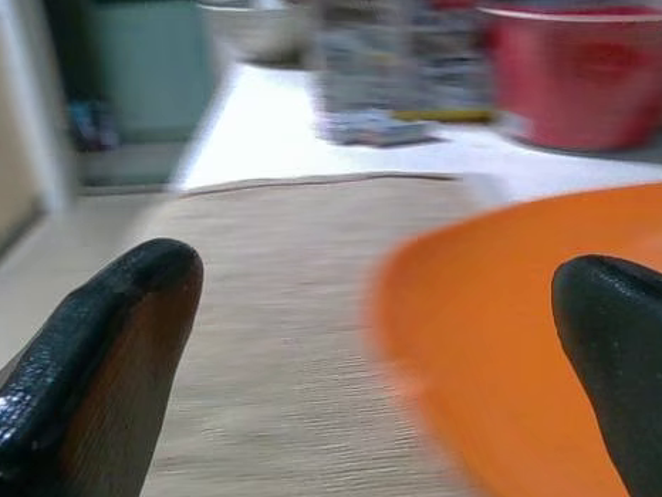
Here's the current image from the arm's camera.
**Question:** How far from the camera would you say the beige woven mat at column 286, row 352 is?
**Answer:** About 8 inches

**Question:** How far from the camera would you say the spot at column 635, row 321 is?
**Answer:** About 3 inches

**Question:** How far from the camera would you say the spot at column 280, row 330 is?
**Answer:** About 8 inches

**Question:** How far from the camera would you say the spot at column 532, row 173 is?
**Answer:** About 13 inches

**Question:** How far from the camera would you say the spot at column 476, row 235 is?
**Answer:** About 9 inches

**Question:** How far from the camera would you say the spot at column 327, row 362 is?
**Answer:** About 7 inches

